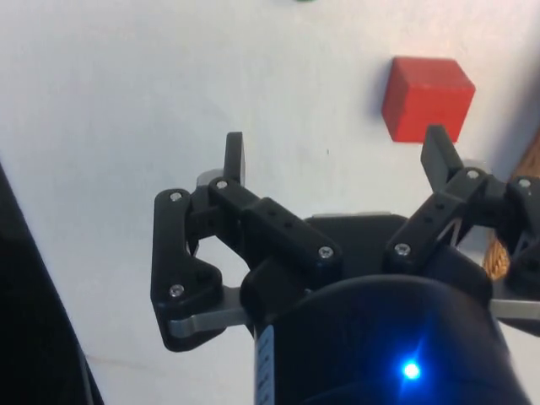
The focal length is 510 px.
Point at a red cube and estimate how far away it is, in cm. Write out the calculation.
Pixel: (426, 97)
Edges: (384, 98), (471, 103)
Apparent span = √((471 − 384)² + (103 − 98)²) = 87 px
Physical span ≈ 6.8 cm
Distance from the camera = focal length × physical span / apparent span = 510 × 6.8 / 87 = 39.9 cm
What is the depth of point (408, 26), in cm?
38.9
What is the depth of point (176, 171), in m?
0.467
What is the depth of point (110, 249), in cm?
52.7
